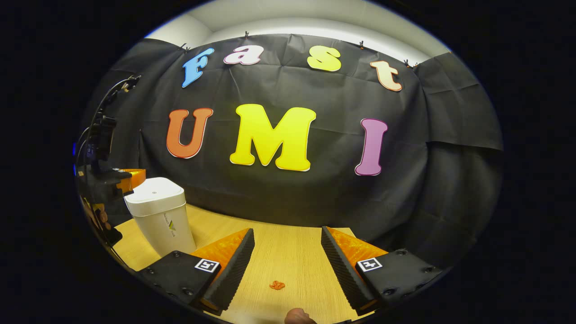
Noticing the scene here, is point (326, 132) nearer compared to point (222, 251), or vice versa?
point (222, 251)

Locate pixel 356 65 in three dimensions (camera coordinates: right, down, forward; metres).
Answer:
(0.422, -0.716, 0.612)

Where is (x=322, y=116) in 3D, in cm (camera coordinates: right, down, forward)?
(15.3, -25.8, 60.8)

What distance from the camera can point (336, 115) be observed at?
1.996ft

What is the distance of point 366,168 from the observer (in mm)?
609

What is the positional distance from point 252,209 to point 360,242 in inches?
25.95

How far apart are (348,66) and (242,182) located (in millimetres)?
972

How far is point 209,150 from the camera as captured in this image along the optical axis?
2.048 ft

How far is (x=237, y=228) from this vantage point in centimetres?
60.2

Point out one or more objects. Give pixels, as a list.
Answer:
- small orange crumpled paper (277, 285)
- white garbage bin (157, 216)

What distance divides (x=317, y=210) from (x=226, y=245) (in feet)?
2.07

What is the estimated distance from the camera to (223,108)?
2.013 feet

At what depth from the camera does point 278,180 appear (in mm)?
632

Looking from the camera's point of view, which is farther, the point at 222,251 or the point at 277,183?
the point at 277,183

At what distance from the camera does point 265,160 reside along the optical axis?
0.62m

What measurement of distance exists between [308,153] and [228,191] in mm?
433

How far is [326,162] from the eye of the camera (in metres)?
0.61
